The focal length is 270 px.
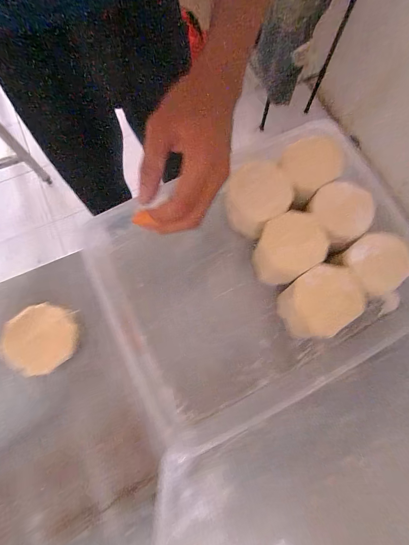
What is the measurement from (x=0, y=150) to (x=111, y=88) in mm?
817

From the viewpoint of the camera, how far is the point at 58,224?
1.31 metres

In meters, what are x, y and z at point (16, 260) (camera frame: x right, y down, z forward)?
(-0.816, -0.048, 1.214)

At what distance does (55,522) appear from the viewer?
31.4 centimetres

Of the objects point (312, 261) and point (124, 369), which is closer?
point (312, 261)

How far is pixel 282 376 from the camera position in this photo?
338mm

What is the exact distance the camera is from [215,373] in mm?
350

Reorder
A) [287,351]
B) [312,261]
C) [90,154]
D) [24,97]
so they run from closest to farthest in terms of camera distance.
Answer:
[312,261] → [287,351] → [24,97] → [90,154]

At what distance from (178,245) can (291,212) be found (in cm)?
15.7

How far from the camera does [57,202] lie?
1.30 meters

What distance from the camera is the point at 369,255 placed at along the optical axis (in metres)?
0.31

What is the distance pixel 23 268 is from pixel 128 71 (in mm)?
1013

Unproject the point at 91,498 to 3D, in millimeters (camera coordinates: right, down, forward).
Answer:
(-133, 268, 321)

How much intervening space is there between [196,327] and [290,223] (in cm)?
18.5

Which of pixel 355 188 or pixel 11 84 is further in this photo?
pixel 11 84

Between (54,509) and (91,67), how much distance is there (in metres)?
0.69

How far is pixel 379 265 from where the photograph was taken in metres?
0.30

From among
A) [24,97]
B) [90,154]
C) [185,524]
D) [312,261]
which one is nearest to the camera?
[185,524]

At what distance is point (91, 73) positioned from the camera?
526mm

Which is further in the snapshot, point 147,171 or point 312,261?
point 312,261

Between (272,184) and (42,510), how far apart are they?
0.48 metres

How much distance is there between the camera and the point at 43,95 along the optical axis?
530mm

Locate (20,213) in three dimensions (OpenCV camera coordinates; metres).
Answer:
(-0.820, -0.259, 1.250)
